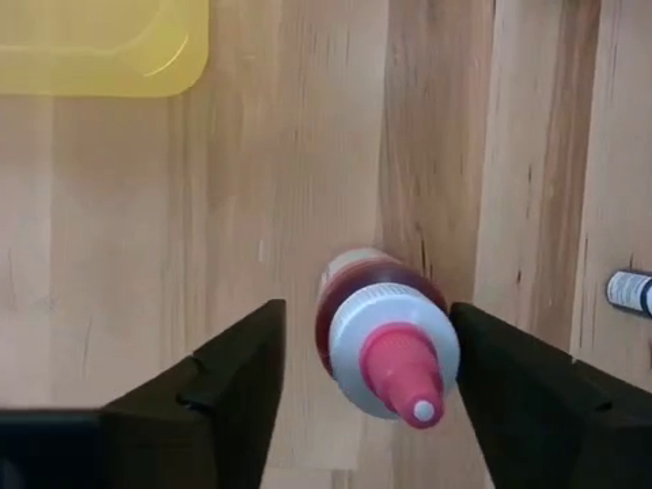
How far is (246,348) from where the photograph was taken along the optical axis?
0.262 ft

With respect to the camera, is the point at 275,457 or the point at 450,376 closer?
the point at 450,376

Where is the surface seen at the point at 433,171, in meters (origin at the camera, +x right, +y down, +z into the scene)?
(0.044, -0.030, 0.180)

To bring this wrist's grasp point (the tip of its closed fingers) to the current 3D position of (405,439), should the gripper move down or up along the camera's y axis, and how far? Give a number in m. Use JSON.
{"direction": "down", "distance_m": 0.063}

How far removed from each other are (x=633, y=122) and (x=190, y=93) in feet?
0.601

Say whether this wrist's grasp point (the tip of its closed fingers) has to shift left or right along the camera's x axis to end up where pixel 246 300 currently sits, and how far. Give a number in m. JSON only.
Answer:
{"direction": "left", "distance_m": 0.045}

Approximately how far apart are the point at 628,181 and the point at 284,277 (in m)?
0.150

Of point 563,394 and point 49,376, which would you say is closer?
point 563,394

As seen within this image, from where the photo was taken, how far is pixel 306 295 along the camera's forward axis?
0.182 meters

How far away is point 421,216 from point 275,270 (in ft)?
0.211

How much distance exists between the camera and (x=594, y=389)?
0.062m

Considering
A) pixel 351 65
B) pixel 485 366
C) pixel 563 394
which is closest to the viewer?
pixel 563 394

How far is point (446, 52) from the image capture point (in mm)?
178

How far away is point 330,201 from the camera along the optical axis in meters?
0.180

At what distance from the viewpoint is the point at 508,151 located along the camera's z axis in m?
0.180

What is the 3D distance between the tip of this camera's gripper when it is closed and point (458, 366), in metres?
0.024

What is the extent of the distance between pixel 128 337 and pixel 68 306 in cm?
2.7

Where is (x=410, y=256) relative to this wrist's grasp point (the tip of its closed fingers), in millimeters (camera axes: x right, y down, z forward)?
(23, -15, 72)

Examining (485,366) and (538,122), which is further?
(538,122)

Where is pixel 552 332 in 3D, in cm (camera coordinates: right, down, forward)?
(9.6, 3.7, 18.4)

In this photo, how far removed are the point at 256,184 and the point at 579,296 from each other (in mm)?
144

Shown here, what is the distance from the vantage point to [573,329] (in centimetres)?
18.4

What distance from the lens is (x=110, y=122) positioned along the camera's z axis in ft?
0.584

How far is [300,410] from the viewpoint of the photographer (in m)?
0.184

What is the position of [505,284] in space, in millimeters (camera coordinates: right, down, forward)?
(76, 17, 182)

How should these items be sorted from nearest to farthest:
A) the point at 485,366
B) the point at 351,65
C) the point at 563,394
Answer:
the point at 563,394, the point at 485,366, the point at 351,65
